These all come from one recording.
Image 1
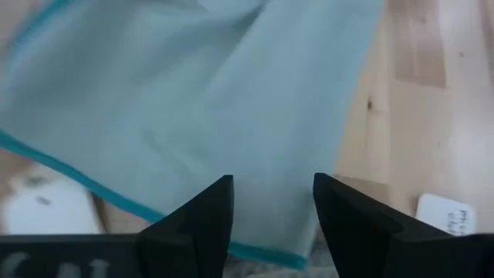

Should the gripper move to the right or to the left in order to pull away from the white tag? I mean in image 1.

left

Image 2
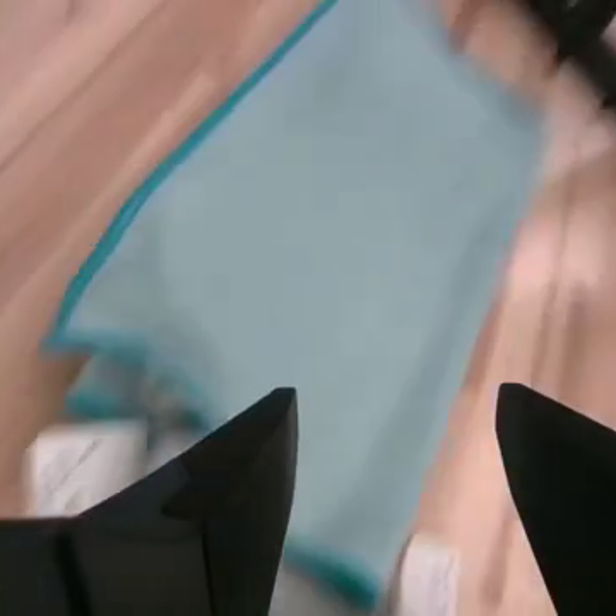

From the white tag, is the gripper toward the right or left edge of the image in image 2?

right

